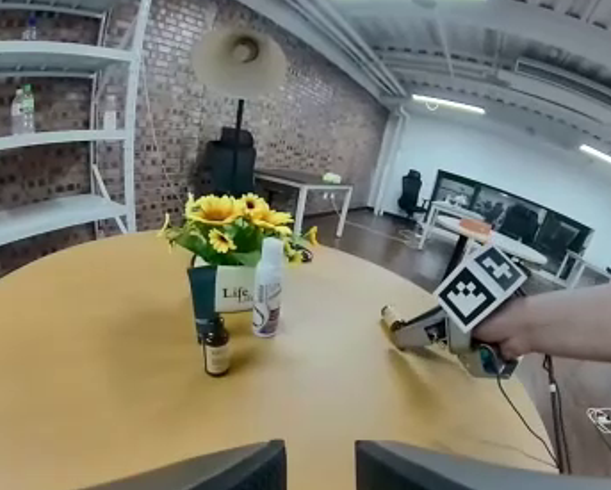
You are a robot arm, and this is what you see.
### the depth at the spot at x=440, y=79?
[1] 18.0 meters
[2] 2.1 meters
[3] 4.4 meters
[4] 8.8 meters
[3]

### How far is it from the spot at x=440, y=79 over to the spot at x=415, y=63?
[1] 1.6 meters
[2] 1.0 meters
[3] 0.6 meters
[2]

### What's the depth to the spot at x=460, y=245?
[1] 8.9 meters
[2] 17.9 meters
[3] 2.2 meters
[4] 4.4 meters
[3]

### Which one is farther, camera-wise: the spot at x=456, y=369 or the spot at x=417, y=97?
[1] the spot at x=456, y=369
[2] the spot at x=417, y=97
[2]

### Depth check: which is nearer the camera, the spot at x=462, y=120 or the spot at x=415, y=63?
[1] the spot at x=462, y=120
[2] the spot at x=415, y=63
[2]

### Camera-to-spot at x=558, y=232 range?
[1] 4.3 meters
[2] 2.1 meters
[1]

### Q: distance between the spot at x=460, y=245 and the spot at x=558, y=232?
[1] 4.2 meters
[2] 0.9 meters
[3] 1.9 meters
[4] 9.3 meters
[1]

